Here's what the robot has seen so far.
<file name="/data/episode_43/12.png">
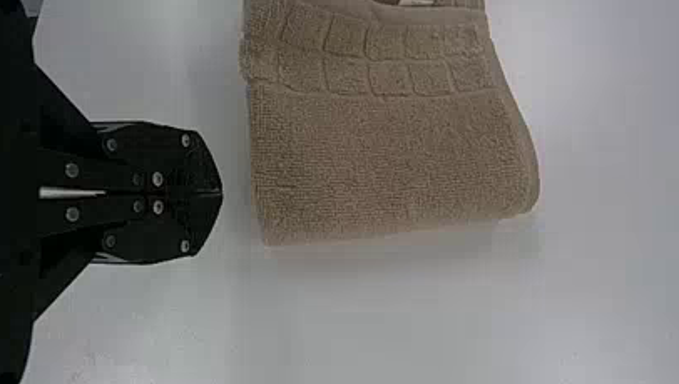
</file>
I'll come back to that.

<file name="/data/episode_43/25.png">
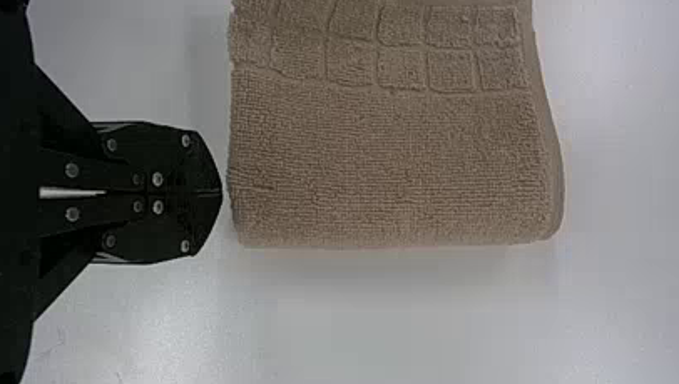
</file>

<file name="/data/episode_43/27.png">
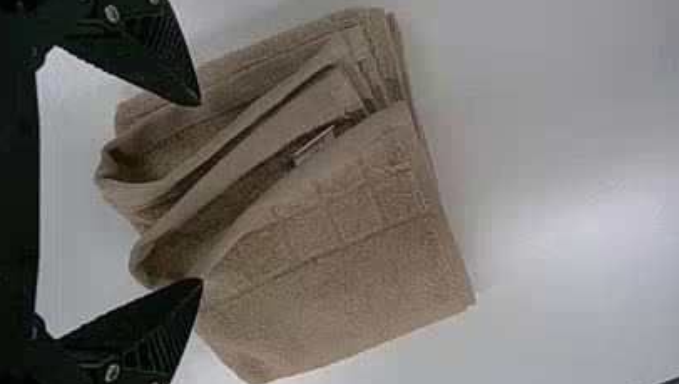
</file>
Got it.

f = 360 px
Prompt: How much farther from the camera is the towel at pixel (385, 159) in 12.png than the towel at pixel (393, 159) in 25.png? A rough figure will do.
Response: 3 centimetres

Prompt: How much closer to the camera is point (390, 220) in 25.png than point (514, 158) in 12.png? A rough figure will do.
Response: 4 centimetres

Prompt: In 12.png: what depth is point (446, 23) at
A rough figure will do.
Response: 26 centimetres

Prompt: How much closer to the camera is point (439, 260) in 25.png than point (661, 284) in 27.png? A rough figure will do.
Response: 7 centimetres

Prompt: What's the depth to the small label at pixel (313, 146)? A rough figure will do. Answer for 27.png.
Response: 22 centimetres

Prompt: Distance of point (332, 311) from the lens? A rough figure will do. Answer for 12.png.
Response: 23 centimetres

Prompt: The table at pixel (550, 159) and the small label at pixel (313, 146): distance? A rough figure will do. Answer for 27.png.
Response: 17 centimetres

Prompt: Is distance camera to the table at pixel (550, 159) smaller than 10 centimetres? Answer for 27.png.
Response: no

